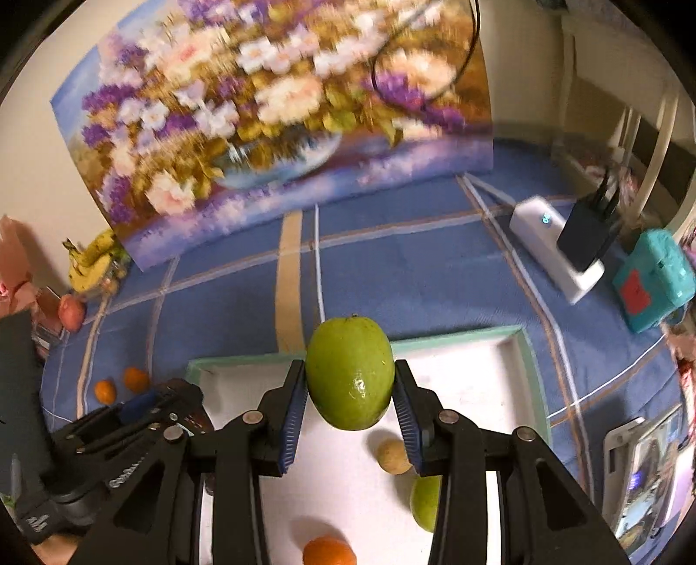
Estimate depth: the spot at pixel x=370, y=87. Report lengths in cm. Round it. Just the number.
23
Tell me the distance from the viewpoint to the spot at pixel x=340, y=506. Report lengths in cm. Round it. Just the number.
16
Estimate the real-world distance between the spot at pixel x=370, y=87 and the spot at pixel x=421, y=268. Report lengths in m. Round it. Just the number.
0.21
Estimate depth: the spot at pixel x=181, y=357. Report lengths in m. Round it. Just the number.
0.26
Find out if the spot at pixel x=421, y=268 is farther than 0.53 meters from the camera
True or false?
False.
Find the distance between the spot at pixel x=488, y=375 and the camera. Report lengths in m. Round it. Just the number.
0.18
